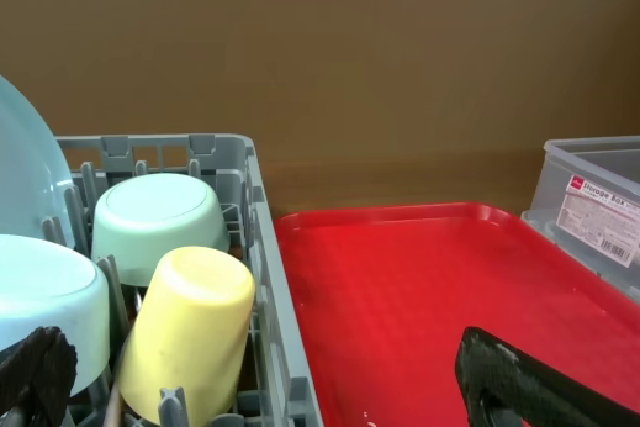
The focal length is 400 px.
Report fingertip-to-red tray at (406, 273) range. No need to be exact. 33 cm
What's the straight-line gap from fingertip to the small yellow cup at (186, 342)? No need to be exact. 13 cm
